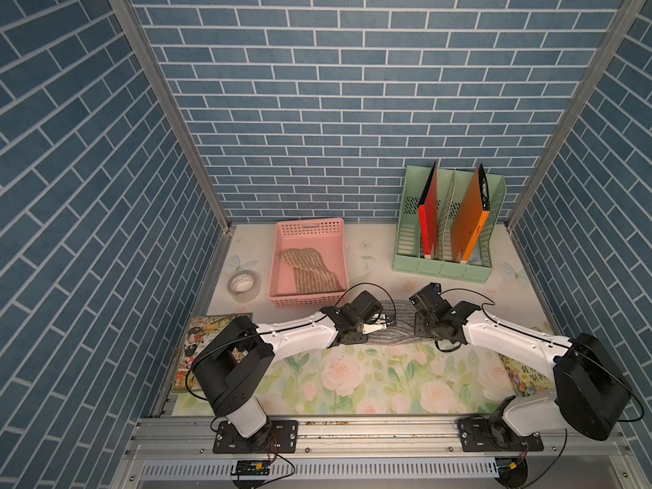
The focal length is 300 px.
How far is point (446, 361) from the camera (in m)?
0.875
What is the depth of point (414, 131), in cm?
96.0
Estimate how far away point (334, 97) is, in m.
0.877
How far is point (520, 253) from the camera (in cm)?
120.5
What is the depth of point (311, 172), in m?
1.077
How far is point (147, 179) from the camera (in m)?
0.809
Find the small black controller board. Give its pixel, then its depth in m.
(242, 466), 0.726 m
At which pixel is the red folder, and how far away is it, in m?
(429, 210), 0.889 m
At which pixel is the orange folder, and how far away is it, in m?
(471, 218), 0.848 m
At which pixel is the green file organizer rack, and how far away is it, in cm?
(408, 257), 102.8 cm
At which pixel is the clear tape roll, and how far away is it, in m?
(243, 285), 1.037 m
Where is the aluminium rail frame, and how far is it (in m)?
(336, 452), 0.745 m
